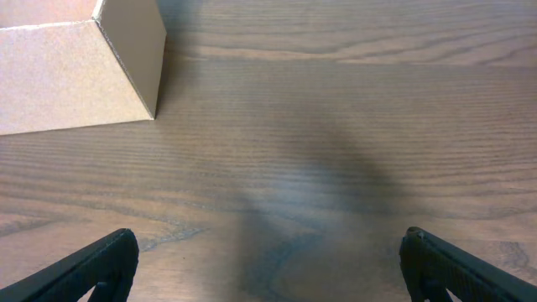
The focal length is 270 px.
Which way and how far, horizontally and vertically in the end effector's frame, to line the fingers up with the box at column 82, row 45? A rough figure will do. 12 centimetres to the left; 6 centimetres up
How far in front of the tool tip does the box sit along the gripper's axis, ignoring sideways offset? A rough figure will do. 12 centimetres
